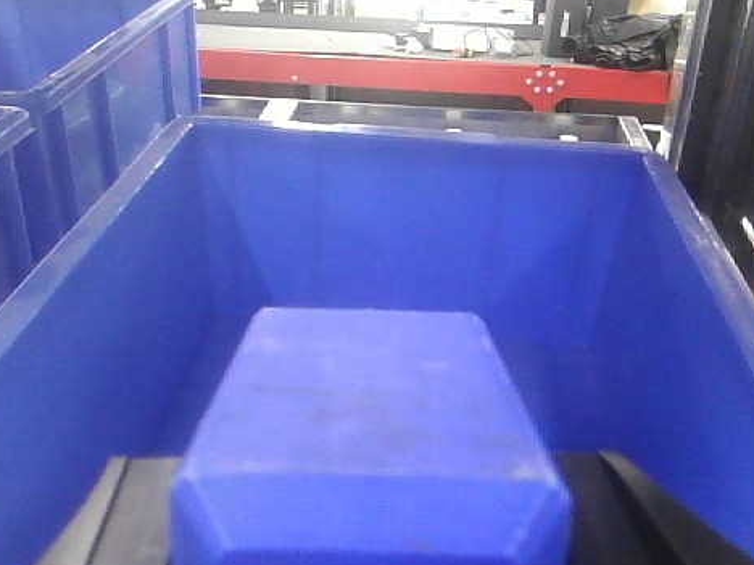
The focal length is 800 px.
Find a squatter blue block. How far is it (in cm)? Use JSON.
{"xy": [372, 503], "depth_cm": 7.5}
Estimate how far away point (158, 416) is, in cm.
53.3
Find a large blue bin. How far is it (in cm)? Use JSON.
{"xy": [638, 346], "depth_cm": 51.4}
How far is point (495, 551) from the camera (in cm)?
7.4
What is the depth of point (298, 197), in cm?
60.5
